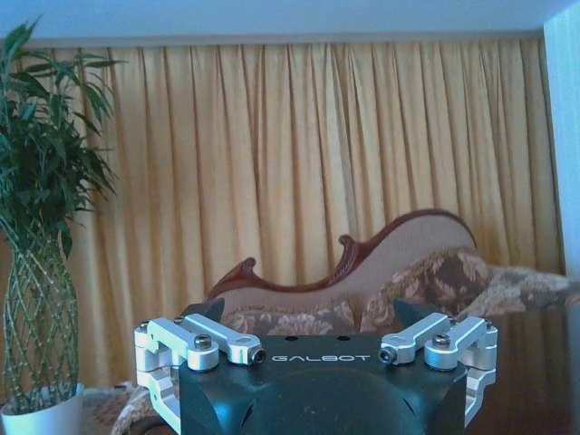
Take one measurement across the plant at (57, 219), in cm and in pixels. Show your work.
True span ≈ 165.6 cm
Endpoints: (57, 401), (58, 61)
Span in the image = √((58 − 57)² + (401 − 61)²) = 340 px
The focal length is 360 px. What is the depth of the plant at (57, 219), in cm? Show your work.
Depth = focal length × true span ÷ span in the image = 360 × 165.6 ÷ 340 = 175.3 cm
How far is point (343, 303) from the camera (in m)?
1.850
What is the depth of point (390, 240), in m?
2.082
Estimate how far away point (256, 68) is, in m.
2.535
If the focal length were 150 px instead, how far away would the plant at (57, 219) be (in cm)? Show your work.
Depth = focal length × true span ÷ span in the image = 150 × 165.6 ÷ 340 = 73.1 cm
